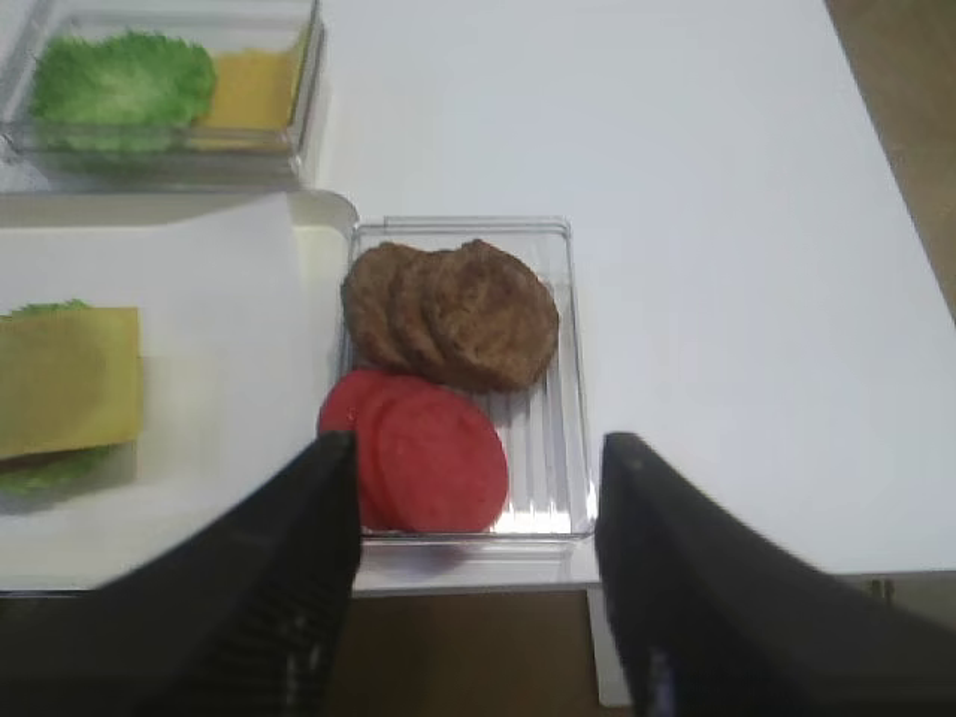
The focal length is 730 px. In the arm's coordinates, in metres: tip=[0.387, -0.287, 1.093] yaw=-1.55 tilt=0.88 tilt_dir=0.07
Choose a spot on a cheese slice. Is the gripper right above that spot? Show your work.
Cheese slice: pixel (70, 366)
Spot straight below the gripper: (511, 652)
Gap right in the image ≈ -0.235 m
Gap up in the image ≈ 0.140 m
Image right, in the arm's axes = (cos(yaw), sin(yaw)) = (cos(-1.55), sin(-1.55)) = (0.021, -1.000)
Image up, in the arm's axes = (-sin(yaw), cos(yaw)) = (1.000, 0.021)
Move = gap right * image right + gap up * image up = -0.235 * (0.021, -1.000) + 0.140 * (1.000, 0.021) = (0.135, 0.238) m
Target = tip + move = (0.387, -0.287) + (0.135, 0.238) = (0.522, -0.049) m
Length of the move = sqrt(0.135^2 + 0.238^2) = 0.274 m
Lined up (within 0.02 m)? 0.274 >= 0.02, so no
